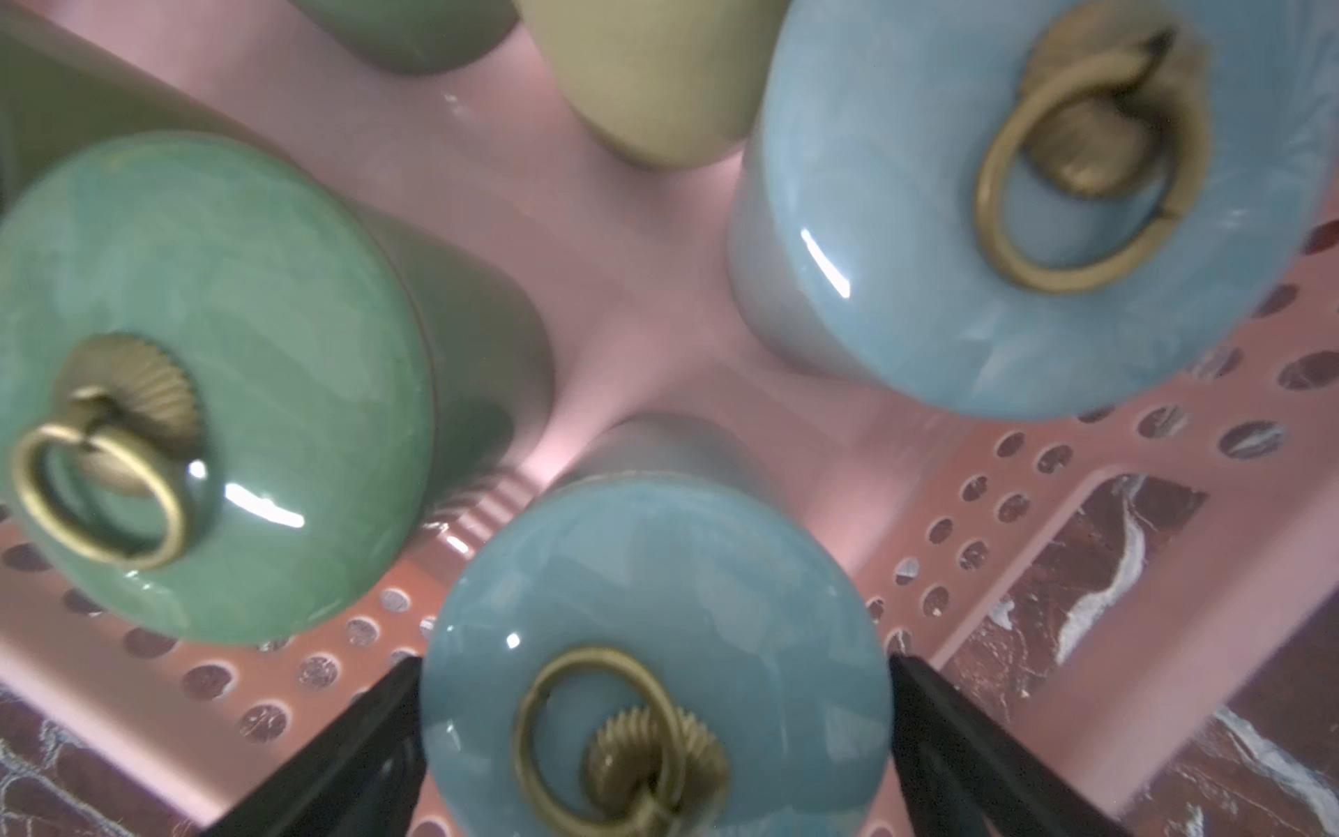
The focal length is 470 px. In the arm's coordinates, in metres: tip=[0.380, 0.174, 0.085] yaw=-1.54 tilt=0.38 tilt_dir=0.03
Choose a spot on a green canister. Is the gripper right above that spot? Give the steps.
Green canister: pixel (267, 367)
Going straight down, the gripper lands at: (660, 680)
Error right in the picture ≈ -0.058 m
Error up in the picture ≈ 0.059 m
Picture right, in the arm's axes = (cos(yaw), sin(yaw)) = (cos(-1.54), sin(-1.54)) = (0.031, -1.000)
Picture up, in the arm's axes = (-sin(yaw), cos(yaw)) = (1.000, 0.031)
Move = error right × picture right + error up × picture up = -0.058 × (0.031, -1.000) + 0.059 × (1.000, 0.031) = (0.057, 0.060) m
Target = tip + move = (0.380, 0.174) + (0.057, 0.060) = (0.437, 0.234) m
Distance to move = √(0.057² + 0.060²) = 0.083 m
Lined up (within 0.02 m)? 0.083 ≥ 0.02, so no
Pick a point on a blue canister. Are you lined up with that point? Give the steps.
Blue canister: pixel (648, 608)
Going straight down, the gripper lands at: (660, 680)
Error right in the picture ≈ -0.002 m
Error up in the picture ≈ 0.025 m
Picture right, in the arm's axes = (cos(yaw), sin(yaw)) = (cos(-1.54), sin(-1.54)) = (0.031, -1.000)
Picture up, in the arm's axes = (-sin(yaw), cos(yaw)) = (1.000, 0.031)
Move = error right × picture right + error up × picture up = -0.002 × (0.031, -1.000) + 0.025 × (1.000, 0.031) = (0.025, 0.003) m
Target = tip + move = (0.380, 0.174) + (0.025, 0.003) = (0.405, 0.177) m
Distance to move = √(0.025² + 0.003²) = 0.025 m
Lined up (within 0.02 m)? 0.025 ≥ 0.02, so no
